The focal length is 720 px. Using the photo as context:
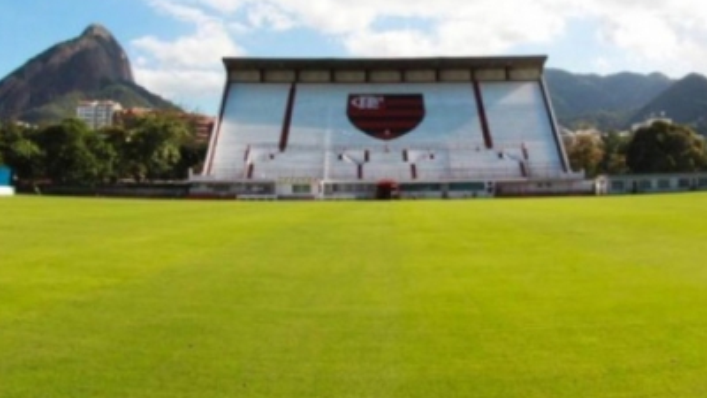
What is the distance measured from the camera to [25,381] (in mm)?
5393

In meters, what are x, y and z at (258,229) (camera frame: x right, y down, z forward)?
(-2.59, 0.83, 20.04)

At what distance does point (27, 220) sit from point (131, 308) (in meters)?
15.2

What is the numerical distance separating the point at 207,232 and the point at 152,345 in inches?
477

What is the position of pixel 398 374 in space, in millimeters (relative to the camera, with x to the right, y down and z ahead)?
(351, 1356, 5572)

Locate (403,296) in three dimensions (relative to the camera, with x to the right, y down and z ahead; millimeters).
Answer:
(637, 1224, 9053)

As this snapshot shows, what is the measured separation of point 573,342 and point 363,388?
2246 millimetres

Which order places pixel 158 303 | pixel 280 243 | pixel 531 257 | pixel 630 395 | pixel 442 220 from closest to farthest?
pixel 630 395, pixel 158 303, pixel 531 257, pixel 280 243, pixel 442 220

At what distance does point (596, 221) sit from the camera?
863 inches

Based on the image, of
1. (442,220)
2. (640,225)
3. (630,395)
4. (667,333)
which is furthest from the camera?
(442,220)

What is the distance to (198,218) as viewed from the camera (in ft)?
83.2

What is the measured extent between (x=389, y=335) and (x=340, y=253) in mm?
7061

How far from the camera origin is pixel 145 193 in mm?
80034

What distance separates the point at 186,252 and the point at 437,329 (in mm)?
7653

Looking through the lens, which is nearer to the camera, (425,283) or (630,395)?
(630,395)

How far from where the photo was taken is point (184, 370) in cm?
570

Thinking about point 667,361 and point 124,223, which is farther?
point 124,223

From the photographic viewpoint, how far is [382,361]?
5914mm

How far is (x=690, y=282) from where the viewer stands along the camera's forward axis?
9528 mm

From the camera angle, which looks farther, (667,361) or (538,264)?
(538,264)

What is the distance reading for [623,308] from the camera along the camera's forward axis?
7.82 metres

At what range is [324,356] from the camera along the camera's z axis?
20.2ft

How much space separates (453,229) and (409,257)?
7.33m
